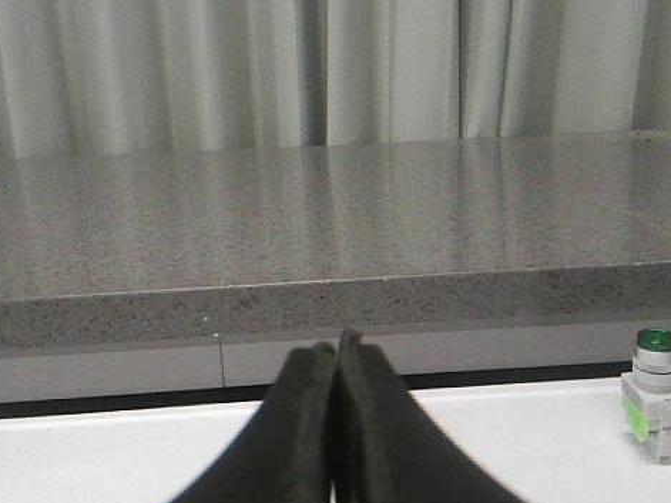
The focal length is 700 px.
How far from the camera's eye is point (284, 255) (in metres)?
0.583

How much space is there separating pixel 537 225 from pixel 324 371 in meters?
0.546

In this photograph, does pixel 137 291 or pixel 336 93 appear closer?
pixel 137 291

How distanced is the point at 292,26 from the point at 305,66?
64 mm

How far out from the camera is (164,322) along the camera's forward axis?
20.50 inches

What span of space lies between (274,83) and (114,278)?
0.634 m

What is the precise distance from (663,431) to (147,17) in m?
0.940

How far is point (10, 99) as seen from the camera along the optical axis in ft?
3.542

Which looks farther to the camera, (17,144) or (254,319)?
(17,144)

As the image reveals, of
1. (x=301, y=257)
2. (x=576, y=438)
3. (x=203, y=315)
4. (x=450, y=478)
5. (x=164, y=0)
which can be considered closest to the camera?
(x=450, y=478)

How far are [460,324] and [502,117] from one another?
670mm

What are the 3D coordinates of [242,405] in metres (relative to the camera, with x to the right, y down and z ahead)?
(-0.071, 0.118, 0.541)

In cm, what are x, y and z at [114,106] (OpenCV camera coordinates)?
(-34.6, -22.8, 109.2)

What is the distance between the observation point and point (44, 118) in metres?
1.115

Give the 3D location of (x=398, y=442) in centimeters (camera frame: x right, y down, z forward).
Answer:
(0.8, 2.3, 8.6)

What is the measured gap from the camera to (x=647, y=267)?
52.4 cm

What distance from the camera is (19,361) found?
53.1cm

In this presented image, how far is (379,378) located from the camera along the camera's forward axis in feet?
0.351

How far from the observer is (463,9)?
1075mm

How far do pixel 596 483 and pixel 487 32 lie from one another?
2.613 ft

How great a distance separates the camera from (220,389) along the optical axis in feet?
1.815

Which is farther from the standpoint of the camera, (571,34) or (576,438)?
(571,34)

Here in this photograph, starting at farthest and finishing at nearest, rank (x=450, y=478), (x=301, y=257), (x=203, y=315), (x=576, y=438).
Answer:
1. (x=301, y=257)
2. (x=203, y=315)
3. (x=576, y=438)
4. (x=450, y=478)
